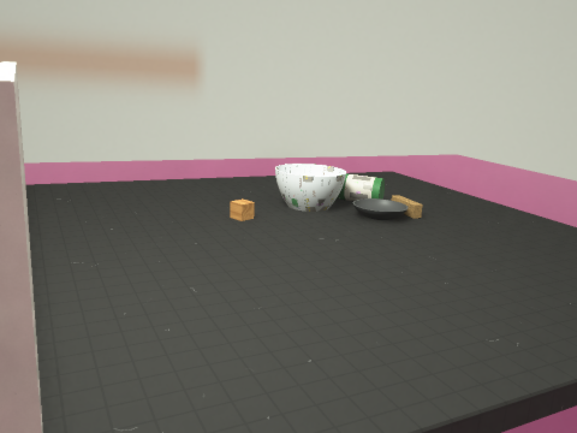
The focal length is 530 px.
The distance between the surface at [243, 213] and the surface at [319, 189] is 0.151 m.
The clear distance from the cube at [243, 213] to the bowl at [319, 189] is 0.085 m.
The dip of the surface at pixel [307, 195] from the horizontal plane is 68 deg.
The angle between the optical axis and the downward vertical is 75 deg.
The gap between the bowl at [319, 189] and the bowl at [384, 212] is 0.033 m.
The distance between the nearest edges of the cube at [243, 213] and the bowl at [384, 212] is 0.185 m.
